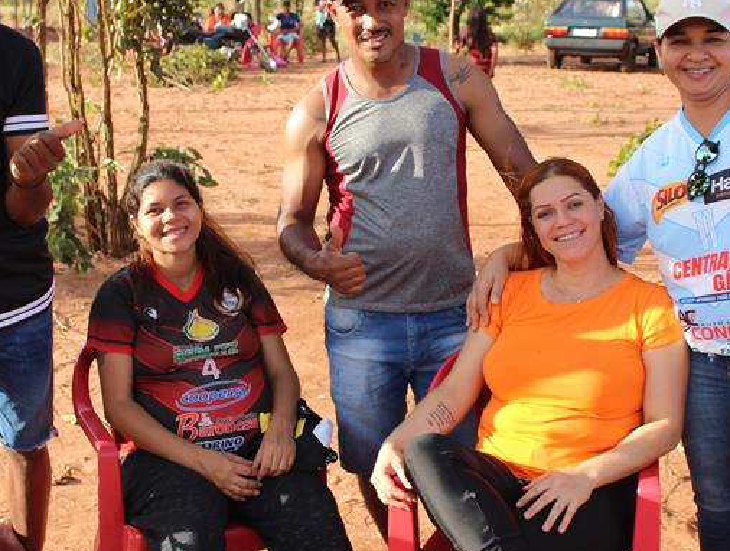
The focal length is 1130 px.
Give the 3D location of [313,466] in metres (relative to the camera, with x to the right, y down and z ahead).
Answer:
(-0.14, 0.51, 3.03)

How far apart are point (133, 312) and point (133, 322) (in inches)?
1.2

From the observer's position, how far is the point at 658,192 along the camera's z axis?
2771mm

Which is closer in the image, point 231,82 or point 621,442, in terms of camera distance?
point 621,442

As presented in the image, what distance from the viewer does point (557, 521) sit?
264cm

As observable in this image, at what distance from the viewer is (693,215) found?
8.76 ft

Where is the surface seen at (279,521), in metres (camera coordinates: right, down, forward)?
(-0.22, 0.63, 2.91)

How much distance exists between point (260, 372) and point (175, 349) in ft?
0.85

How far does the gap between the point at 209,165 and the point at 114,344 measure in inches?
297

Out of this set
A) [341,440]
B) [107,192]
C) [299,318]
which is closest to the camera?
[341,440]

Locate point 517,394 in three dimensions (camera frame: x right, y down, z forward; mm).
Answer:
(389, 304, 2903)

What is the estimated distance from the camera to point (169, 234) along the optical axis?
3071 mm

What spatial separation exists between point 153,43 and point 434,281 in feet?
14.2

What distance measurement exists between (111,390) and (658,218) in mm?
1482

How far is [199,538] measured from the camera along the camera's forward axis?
2.75m

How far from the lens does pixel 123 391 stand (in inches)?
118

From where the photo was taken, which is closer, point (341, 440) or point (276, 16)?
point (341, 440)

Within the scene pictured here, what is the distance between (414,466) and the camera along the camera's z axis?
269cm

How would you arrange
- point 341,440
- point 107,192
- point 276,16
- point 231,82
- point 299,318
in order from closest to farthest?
1. point 341,440
2. point 299,318
3. point 107,192
4. point 231,82
5. point 276,16

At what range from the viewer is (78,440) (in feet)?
15.4

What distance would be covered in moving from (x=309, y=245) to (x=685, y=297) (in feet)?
3.33

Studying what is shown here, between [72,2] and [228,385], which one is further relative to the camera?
[72,2]

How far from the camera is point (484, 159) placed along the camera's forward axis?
36.1 feet
